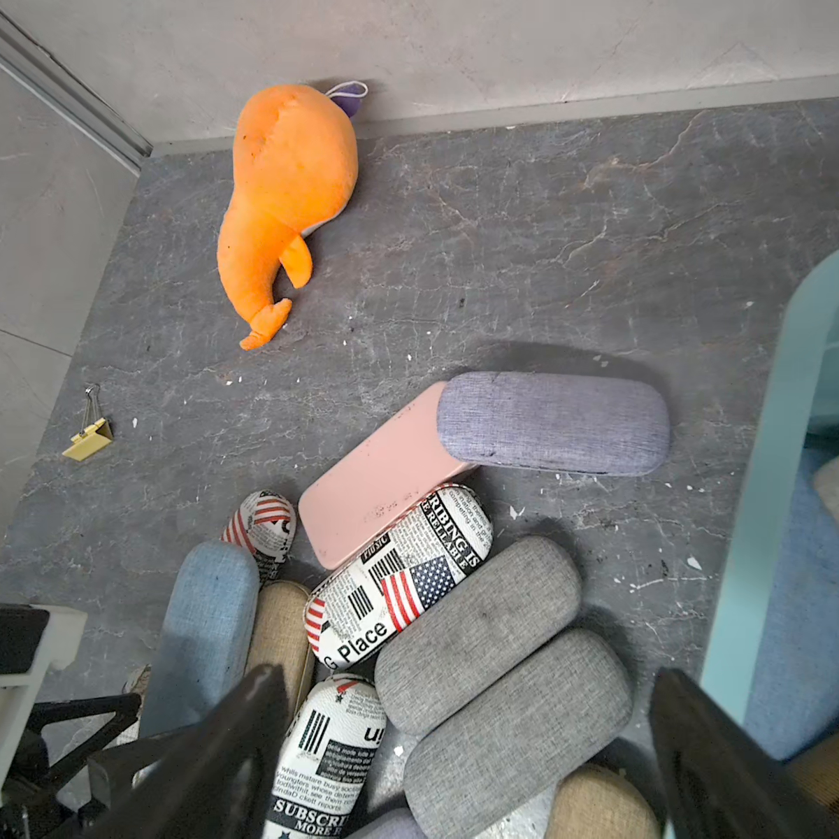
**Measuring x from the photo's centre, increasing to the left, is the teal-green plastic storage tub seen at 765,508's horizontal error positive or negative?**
negative

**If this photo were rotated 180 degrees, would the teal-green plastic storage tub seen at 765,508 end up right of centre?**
no

